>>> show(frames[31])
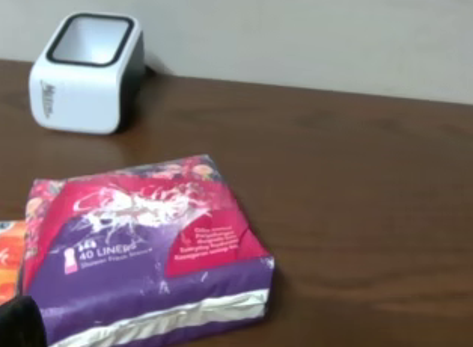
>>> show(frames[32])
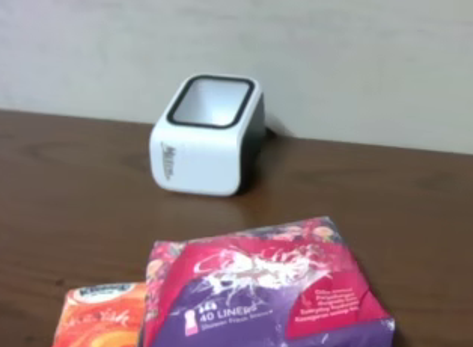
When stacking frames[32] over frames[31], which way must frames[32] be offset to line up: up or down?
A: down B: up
B
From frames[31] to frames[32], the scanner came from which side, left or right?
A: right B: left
B
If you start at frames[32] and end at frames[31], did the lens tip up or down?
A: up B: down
B
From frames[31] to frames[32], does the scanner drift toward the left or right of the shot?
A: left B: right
B
